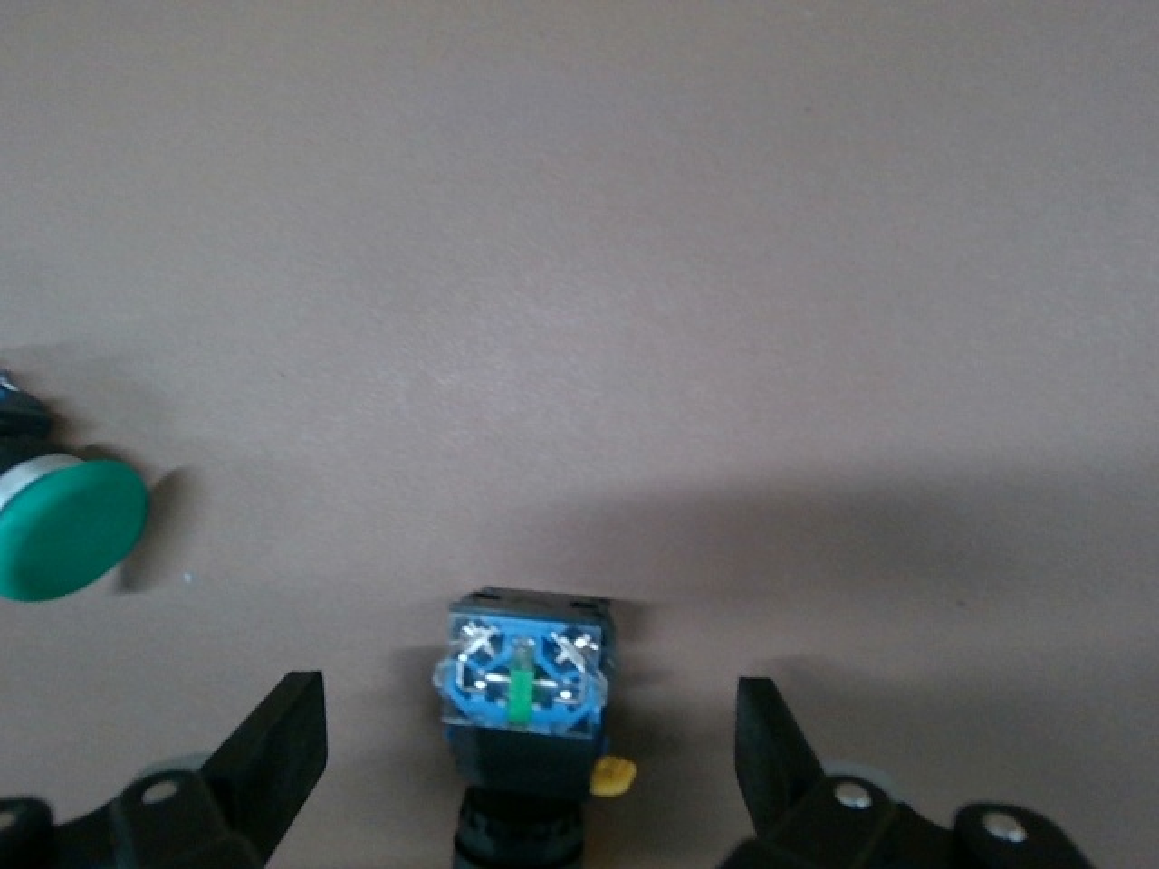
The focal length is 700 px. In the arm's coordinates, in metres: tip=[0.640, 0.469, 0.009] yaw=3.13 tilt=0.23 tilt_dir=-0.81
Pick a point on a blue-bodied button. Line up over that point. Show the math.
Blue-bodied button: pixel (526, 679)
Going straight down, the gripper lands at: (537, 692)
Offset right in the image ≈ 0.002 m
Offset up in the image ≈ 0.010 m
Image right, in the arm's axes = (cos(yaw), sin(yaw)) = (cos(3.13), sin(3.13)) = (-1.000, 0.012)
Image up, in the arm's axes = (-sin(yaw), cos(yaw)) = (-0.012, -1.000)
Move = offset right × image right + offset up × image up = 0.002 × (-1.000, 0.012) + 0.010 × (-0.012, -1.000) = (-0.002, -0.010) m
Goal = tip + move = (0.640, 0.469) + (-0.002, -0.010) = (0.638, 0.459) m
Distance to move = √((-0.002)² + (-0.010)²) = 0.010 m
Already lined up (within 0.02 m)? 0.010 < 0.02, so yes
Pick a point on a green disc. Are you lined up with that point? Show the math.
Green disc: pixel (64, 525)
Going straight down, the gripper lands at: (537, 692)
Offset right in the image ≈ -0.108 m
Offset up in the image ≈ 0.041 m
Image right, in the arm's axes = (cos(yaw), sin(yaw)) = (cos(3.13), sin(3.13)) = (-1.000, 0.012)
Image up, in the arm's axes = (-sin(yaw), cos(yaw)) = (-0.012, -1.000)
Move = offset right × image right + offset up × image up = -0.108 × (-1.000, 0.012) + 0.041 × (-0.012, -1.000) = (0.108, -0.042) m
Goal = tip + move = (0.640, 0.469) + (0.108, -0.042) = (0.748, 0.427) m
Distance to move = √(0.108² + (-0.042)²) = 0.116 m
Lined up (within 0.02 m)? 0.116 ≥ 0.02, so no
